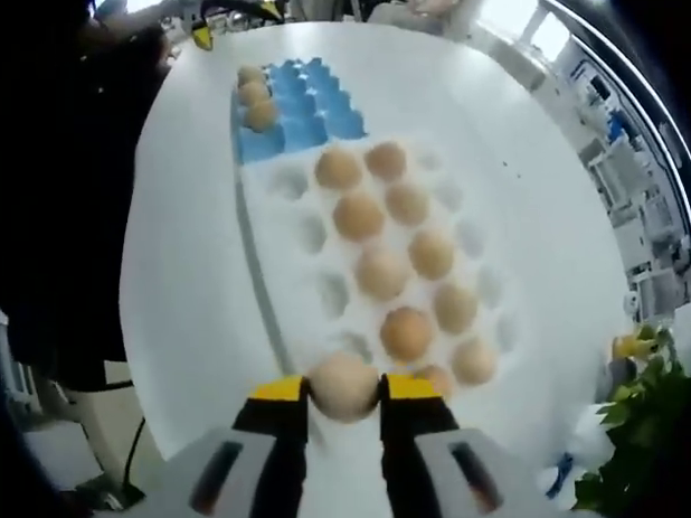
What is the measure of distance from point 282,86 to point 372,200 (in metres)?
0.226

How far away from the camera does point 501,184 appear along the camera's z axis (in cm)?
29.0

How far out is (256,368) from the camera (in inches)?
7.16

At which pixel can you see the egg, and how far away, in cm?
[343, 386], 9.3 cm

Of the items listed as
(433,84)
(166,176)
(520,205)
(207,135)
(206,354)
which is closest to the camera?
(206,354)

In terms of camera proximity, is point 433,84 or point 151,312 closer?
point 151,312

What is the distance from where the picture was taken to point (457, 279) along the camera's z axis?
7.42 inches

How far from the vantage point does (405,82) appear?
34.3 centimetres

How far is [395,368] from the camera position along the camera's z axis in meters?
0.165

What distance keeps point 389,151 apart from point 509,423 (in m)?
0.347

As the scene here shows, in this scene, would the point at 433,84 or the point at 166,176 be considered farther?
the point at 433,84

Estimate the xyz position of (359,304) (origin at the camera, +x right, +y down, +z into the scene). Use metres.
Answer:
(0.011, 0.035, 0.178)

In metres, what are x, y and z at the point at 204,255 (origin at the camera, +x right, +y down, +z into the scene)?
(-0.142, -0.004, 0.206)

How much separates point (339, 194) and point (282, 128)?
0.351ft

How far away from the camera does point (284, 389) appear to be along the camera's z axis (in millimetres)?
86

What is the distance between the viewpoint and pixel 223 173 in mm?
235

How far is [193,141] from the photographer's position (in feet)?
0.810

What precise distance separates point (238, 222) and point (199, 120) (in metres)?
0.211
